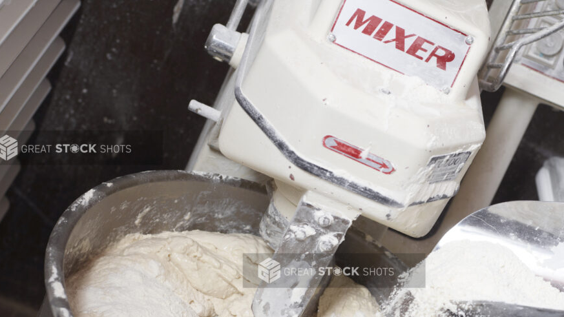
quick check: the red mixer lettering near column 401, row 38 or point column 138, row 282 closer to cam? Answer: the red mixer lettering near column 401, row 38
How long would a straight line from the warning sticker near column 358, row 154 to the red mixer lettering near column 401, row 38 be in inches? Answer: 4.7 inches
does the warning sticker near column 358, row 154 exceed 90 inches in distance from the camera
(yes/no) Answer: no
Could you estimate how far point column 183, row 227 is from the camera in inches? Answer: 51.0 inches
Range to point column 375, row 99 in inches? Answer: 37.5 inches
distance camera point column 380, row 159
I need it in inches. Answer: 38.0 inches
